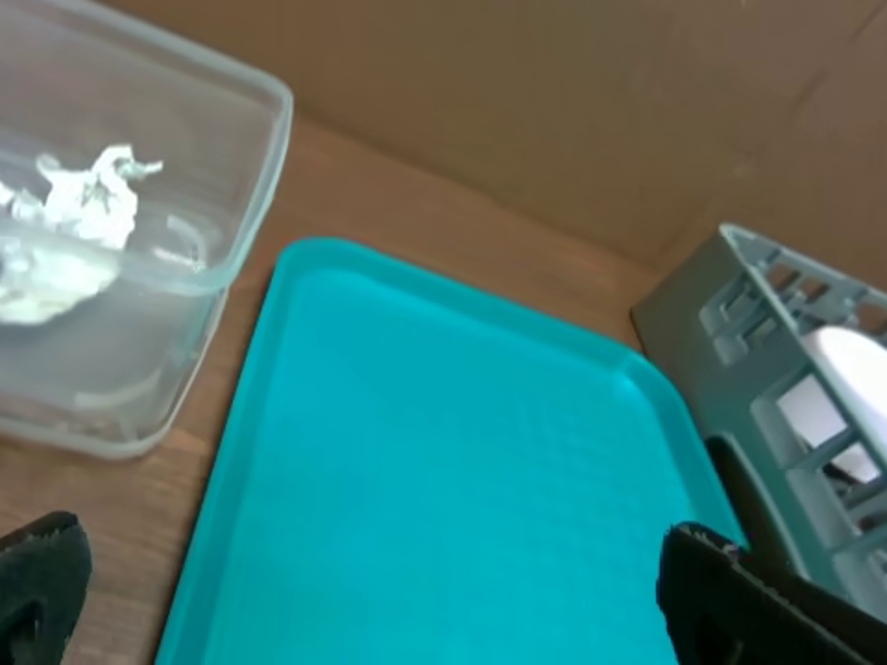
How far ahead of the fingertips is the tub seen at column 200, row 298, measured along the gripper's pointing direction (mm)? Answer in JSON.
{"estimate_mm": 111}
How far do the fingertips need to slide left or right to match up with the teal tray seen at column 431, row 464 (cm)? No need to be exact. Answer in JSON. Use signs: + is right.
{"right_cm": 3}
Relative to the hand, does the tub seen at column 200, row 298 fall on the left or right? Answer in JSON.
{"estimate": "left"}
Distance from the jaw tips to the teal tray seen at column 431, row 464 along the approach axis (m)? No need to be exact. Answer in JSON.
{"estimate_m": 0.18}
